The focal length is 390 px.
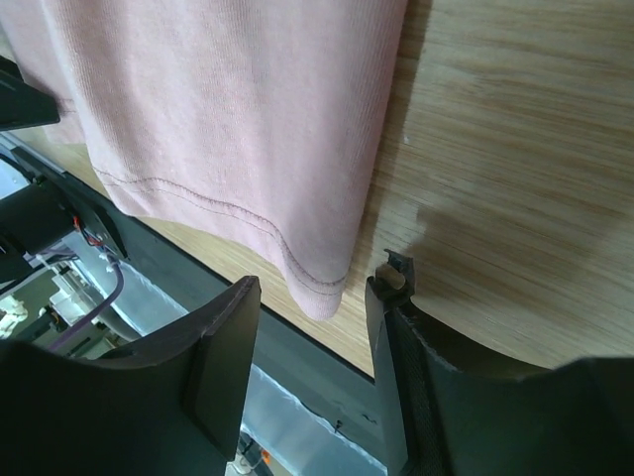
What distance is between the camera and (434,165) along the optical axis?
98 millimetres

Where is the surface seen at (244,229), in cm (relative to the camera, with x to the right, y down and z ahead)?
(-3.1, -0.3, 16.1)

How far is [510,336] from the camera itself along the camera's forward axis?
0.388 ft

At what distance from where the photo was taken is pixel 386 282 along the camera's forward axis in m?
0.137

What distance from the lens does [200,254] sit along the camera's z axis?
10.41 inches

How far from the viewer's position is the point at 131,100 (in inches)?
5.53

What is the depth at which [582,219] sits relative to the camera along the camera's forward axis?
0.270 ft

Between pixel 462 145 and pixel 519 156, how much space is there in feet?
0.042

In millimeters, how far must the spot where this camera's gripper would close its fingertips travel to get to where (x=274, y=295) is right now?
77

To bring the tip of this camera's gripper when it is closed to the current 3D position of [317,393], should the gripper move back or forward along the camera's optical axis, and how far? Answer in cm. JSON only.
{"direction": "forward", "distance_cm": 12.1}

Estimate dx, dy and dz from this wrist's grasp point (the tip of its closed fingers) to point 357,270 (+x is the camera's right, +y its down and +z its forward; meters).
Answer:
(0.018, -0.005, 0.002)

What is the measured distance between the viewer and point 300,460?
491 mm

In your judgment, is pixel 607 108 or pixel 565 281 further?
pixel 565 281

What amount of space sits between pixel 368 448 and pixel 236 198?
216 mm

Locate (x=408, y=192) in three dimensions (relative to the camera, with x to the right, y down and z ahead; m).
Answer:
(0.025, -0.013, 0.110)

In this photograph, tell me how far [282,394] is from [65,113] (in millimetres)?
263

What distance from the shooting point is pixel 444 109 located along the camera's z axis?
0.087 metres

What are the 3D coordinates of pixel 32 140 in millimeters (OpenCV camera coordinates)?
(-295, -100, 396)

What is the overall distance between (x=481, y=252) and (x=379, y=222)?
33 mm

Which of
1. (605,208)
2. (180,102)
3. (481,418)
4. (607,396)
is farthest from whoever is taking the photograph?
(180,102)

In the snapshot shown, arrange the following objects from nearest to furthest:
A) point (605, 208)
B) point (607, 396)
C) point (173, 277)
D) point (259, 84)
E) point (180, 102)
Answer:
point (607, 396), point (605, 208), point (259, 84), point (180, 102), point (173, 277)

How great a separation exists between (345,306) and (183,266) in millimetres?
170

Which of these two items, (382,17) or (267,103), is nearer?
(382,17)

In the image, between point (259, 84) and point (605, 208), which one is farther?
point (259, 84)

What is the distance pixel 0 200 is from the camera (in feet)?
1.235

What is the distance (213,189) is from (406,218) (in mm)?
78

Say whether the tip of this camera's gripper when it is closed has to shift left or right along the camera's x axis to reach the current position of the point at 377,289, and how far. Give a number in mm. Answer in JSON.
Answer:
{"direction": "right", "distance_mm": 23}
